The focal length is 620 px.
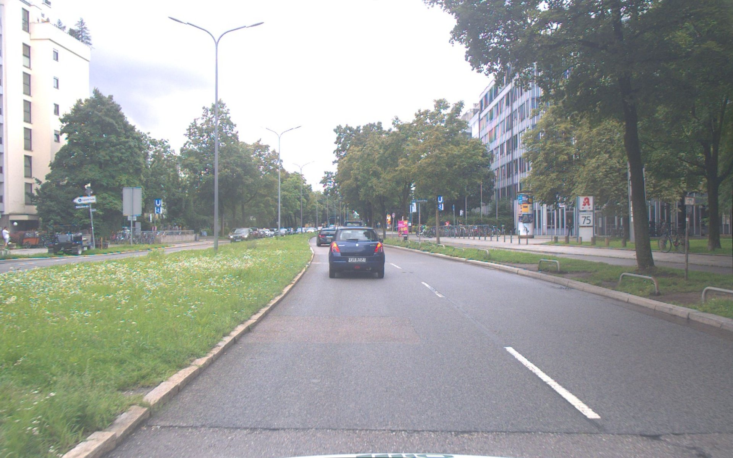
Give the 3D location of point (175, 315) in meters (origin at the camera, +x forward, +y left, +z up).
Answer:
(8.75, 2.80, -1.22)

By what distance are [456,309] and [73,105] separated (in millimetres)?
71809

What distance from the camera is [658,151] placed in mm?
25101

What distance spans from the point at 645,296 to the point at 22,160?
67797mm

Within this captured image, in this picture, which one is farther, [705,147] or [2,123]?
[2,123]

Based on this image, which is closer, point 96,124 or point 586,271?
point 586,271

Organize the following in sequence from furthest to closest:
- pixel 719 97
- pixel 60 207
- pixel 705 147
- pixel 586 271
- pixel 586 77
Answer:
1. pixel 60 207
2. pixel 705 147
3. pixel 719 97
4. pixel 586 271
5. pixel 586 77

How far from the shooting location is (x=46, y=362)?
5.94 m

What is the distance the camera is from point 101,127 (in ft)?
223

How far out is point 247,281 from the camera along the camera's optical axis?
14.6 m

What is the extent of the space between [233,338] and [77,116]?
66.0m

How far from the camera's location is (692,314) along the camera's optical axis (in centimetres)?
1040

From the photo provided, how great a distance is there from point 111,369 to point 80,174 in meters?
63.8

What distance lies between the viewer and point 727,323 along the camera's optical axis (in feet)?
30.8

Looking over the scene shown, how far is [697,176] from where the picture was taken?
28.9m

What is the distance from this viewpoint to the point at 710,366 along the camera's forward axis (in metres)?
6.86

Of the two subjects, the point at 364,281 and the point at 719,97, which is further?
the point at 719,97

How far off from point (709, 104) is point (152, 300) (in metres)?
21.9

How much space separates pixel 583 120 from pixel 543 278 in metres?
4.67

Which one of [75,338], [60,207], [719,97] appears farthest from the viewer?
[60,207]

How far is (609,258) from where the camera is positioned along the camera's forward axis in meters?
23.5

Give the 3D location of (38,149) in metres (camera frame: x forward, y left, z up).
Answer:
(67.03, 36.30, 7.87)

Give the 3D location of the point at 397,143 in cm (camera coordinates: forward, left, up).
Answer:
(4878, -201, 616)
